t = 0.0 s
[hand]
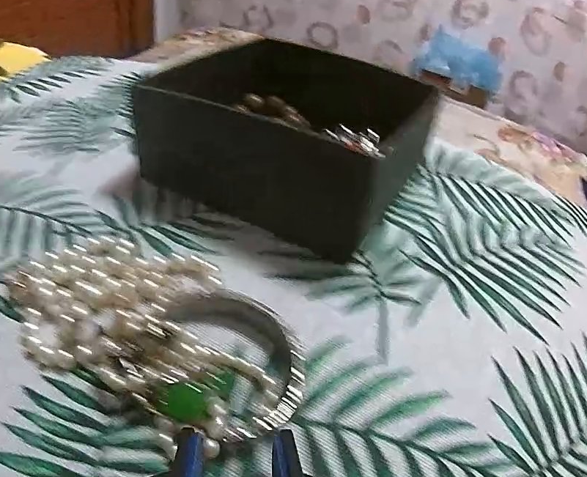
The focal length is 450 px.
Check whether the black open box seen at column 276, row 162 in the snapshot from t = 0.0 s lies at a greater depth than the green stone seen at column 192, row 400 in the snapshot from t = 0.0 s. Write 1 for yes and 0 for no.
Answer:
1
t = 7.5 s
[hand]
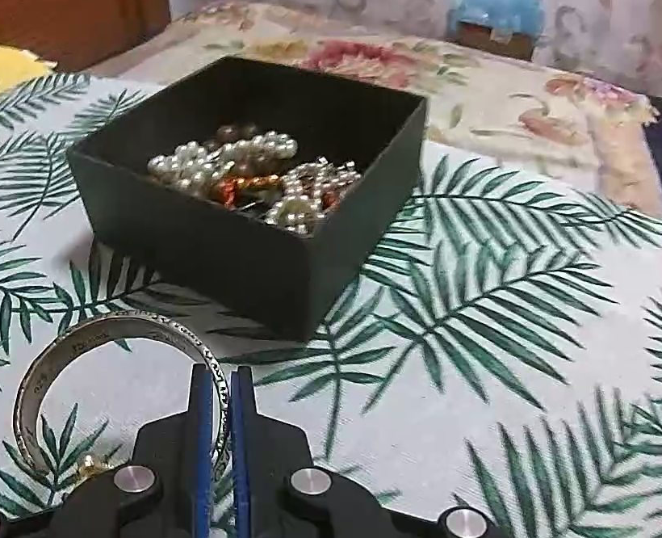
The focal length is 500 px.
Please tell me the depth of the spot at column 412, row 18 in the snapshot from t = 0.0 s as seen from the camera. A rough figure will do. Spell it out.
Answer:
one hundred eighty-two centimetres
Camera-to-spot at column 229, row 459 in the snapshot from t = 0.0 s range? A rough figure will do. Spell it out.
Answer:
twelve centimetres
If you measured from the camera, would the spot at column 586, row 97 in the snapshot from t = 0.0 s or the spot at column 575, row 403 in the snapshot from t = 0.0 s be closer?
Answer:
the spot at column 575, row 403 in the snapshot from t = 0.0 s
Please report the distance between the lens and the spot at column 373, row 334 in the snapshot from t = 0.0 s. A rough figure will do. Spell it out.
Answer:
seventeen centimetres
